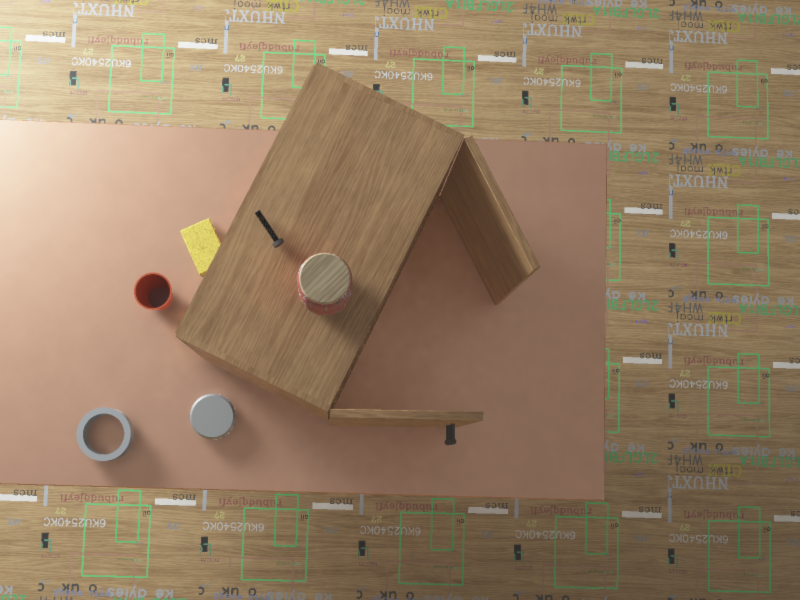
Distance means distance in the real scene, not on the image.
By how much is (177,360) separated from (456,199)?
0.61 m

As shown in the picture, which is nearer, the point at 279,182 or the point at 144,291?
the point at 279,182

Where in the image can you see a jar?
[324, 283]

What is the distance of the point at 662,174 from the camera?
324.3 cm

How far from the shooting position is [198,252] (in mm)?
2481

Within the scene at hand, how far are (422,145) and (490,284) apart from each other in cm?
46.7

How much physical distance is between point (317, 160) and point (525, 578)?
1428 millimetres

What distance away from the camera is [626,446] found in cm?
315.6

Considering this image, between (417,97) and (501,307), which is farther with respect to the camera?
(417,97)

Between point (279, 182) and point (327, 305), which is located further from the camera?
point (279, 182)

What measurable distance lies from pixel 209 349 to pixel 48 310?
60.1cm

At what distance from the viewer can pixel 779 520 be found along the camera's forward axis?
315.5cm

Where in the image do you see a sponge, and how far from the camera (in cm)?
(201, 244), 248.3 cm

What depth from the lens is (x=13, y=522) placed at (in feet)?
10.03

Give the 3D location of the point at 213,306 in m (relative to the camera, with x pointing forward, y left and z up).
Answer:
(2.029, 0.289, -0.010)

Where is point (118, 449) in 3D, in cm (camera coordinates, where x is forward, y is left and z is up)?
(241.6, 52.0, -27.6)

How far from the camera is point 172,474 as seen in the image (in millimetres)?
2463

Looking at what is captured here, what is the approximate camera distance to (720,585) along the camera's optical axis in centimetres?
312.8

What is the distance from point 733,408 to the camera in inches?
125.26
